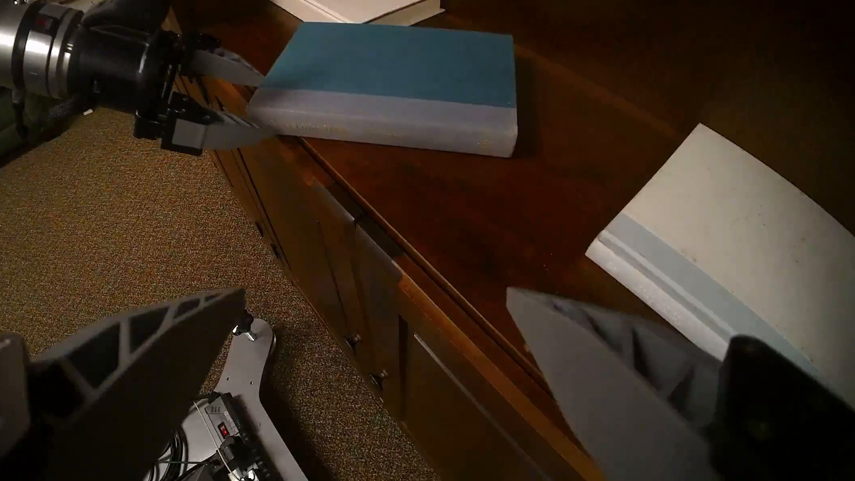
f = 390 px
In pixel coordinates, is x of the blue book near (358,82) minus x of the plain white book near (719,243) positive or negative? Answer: Negative
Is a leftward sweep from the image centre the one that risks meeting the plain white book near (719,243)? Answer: No
